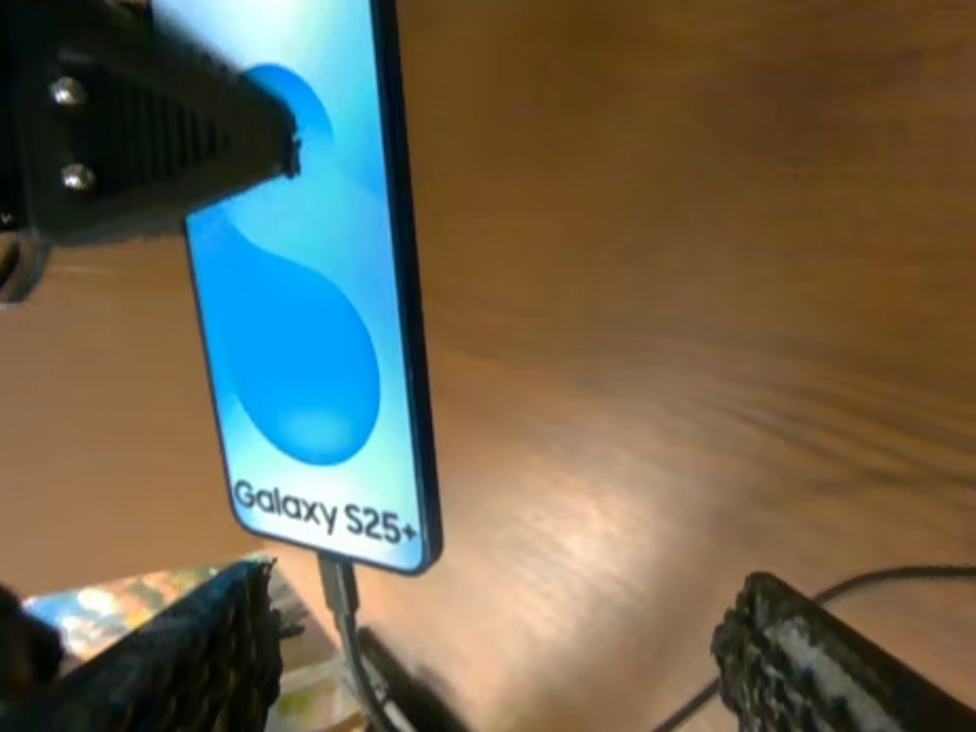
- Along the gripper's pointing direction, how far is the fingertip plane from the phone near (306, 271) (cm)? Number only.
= 9.9
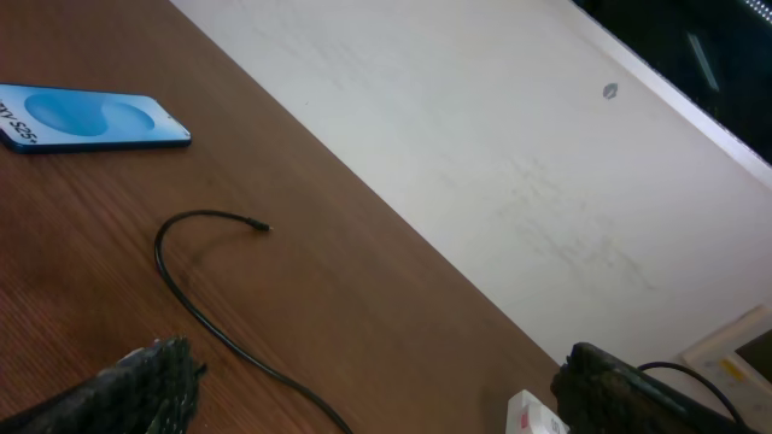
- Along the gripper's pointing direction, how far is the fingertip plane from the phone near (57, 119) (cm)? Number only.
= 24.7
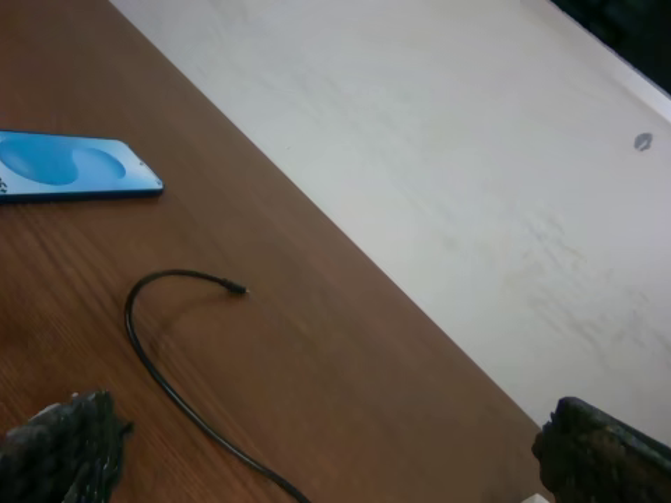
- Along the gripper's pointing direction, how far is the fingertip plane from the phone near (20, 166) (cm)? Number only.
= 25.8
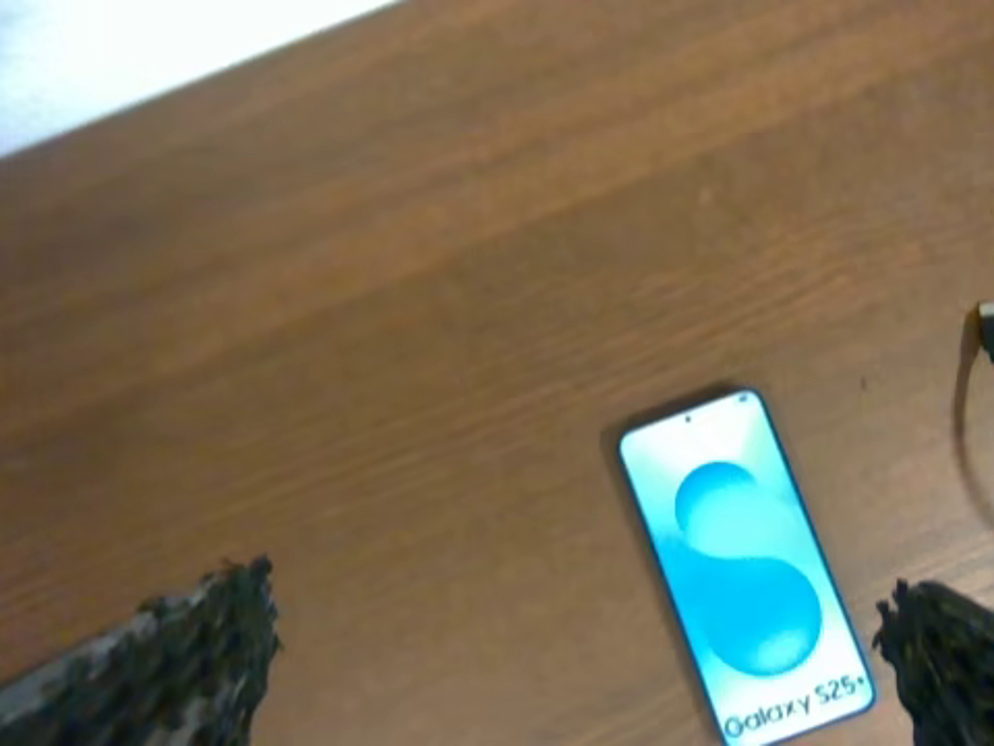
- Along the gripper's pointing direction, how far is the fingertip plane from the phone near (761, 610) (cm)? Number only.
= 16.4
